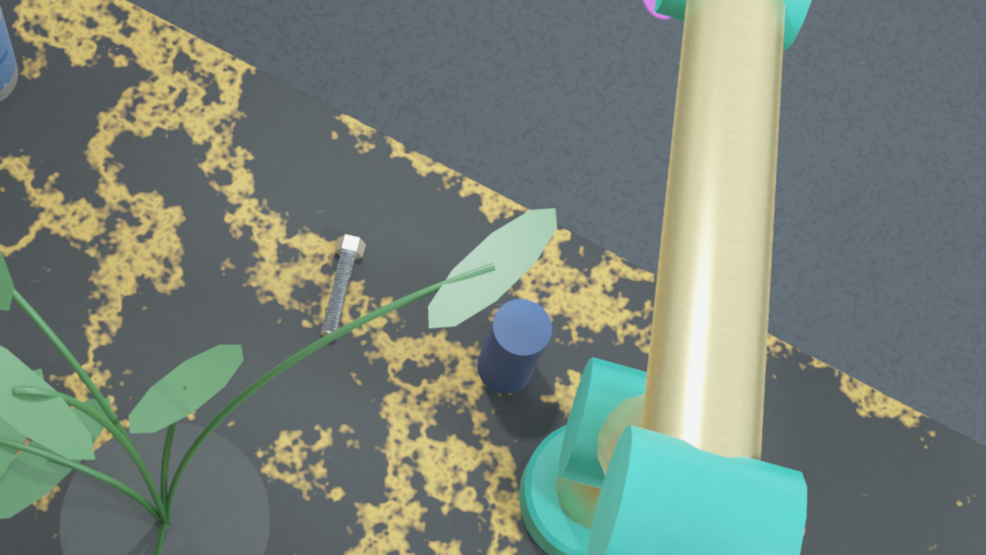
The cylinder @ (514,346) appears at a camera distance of 1129 mm.
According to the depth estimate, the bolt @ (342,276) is 1211 mm from the camera.
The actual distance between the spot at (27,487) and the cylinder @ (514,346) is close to 348 mm.
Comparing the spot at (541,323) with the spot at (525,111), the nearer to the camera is the spot at (541,323).
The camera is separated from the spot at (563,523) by 1144 mm.
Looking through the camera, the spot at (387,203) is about 1253 mm away.
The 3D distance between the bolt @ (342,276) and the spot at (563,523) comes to 246 mm.
